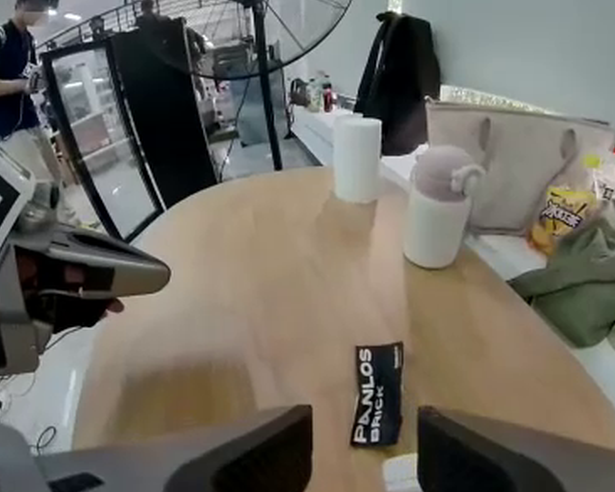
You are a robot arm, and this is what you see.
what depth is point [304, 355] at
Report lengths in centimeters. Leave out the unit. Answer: 21.3
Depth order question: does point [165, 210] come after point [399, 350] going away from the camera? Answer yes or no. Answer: yes
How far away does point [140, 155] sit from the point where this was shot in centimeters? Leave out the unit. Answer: 134.8
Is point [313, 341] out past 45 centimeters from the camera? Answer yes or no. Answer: no
